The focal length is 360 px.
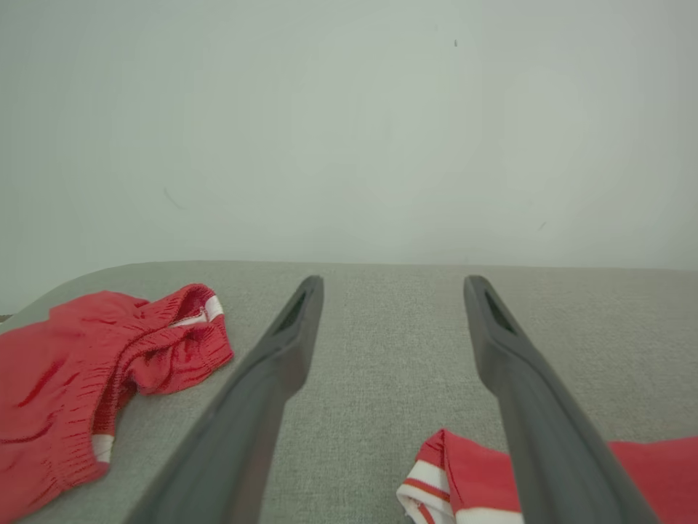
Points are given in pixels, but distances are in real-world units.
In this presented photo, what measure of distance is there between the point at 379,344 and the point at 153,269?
27.5cm

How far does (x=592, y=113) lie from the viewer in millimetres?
450

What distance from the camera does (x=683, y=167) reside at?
1.549 ft

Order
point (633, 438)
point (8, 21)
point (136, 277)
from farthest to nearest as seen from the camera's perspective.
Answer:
1. point (8, 21)
2. point (136, 277)
3. point (633, 438)

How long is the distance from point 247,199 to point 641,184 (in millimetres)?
597

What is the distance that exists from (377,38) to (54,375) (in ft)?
1.485

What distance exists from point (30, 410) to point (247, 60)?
1.371ft

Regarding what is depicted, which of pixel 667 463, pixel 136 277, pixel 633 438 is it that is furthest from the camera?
pixel 136 277

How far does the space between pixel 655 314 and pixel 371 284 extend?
0.266 metres

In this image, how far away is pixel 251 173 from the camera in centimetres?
50.9

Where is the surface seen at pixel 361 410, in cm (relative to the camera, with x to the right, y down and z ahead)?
(0.8, 8.8, 21.1)

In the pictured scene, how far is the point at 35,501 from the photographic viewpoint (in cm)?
16.6

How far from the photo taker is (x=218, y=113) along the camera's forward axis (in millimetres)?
476

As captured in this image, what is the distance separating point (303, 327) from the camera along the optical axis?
8.8cm

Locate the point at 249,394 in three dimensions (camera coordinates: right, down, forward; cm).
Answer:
(-1.9, 2.5, 7.0)

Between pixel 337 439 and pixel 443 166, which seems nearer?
pixel 337 439

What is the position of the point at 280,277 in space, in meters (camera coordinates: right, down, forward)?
(-0.068, 0.015, 0.364)

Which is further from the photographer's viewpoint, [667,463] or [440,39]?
[440,39]

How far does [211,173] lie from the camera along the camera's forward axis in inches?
20.10

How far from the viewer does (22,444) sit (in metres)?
0.181

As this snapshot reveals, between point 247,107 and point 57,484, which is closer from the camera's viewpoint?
point 57,484

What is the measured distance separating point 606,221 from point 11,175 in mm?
888

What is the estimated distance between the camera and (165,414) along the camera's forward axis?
0.218 meters
